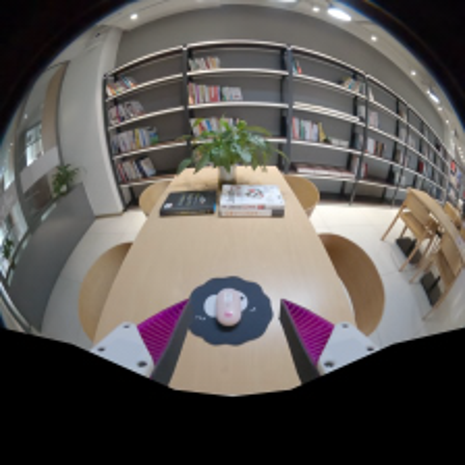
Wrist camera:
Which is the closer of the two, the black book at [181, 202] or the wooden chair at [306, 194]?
The black book.
